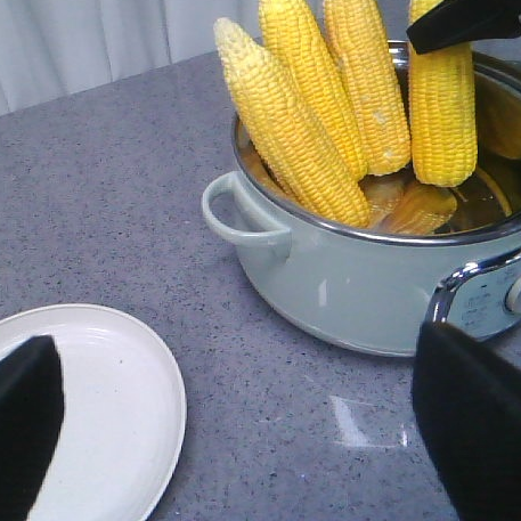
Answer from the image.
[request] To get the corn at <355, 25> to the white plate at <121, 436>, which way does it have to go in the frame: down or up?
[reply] Down.
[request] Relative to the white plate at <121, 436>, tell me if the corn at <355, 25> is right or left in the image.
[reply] Right.
